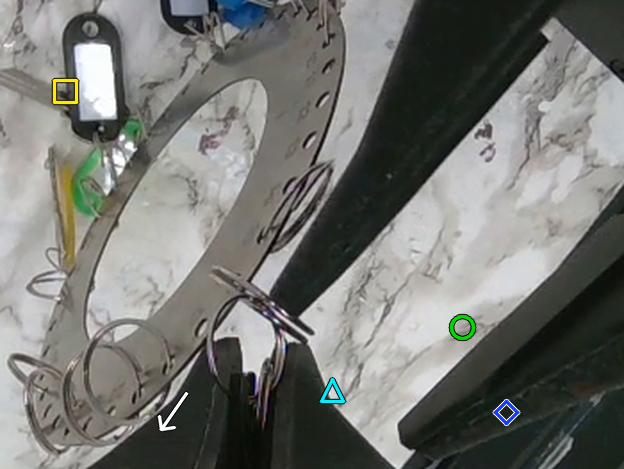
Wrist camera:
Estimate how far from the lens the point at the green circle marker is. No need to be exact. roughly 395 millimetres
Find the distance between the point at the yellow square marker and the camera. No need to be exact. roughly 285 millimetres
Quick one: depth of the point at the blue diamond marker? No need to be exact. roughly 115 millimetres
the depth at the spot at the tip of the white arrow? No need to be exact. roughly 94 millimetres
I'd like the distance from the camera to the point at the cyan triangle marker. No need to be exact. roughly 386 millimetres
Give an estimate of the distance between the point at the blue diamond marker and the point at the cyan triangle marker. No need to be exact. roughly 278 millimetres
